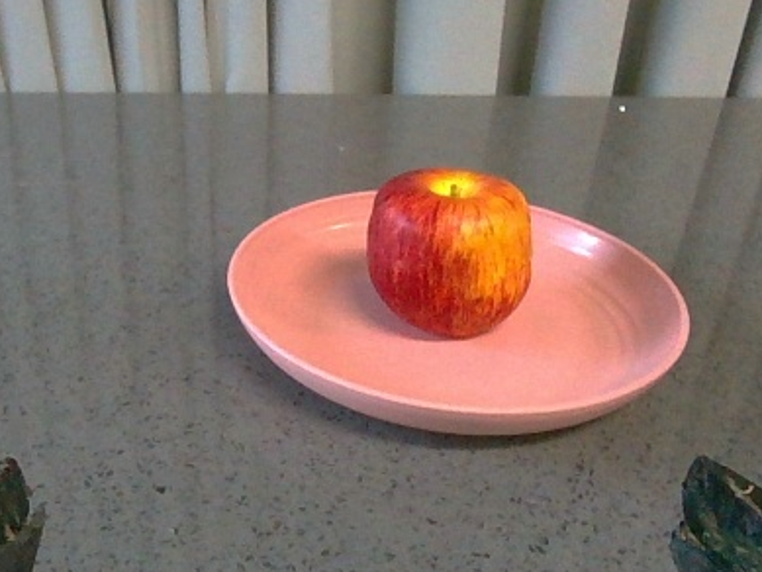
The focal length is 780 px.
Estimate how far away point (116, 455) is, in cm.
28.0
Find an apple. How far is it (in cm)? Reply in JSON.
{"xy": [449, 230], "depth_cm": 30.4}
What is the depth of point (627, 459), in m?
0.281
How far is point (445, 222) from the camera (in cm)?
30.5
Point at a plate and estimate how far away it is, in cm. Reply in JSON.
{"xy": [596, 332], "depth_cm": 34.1}
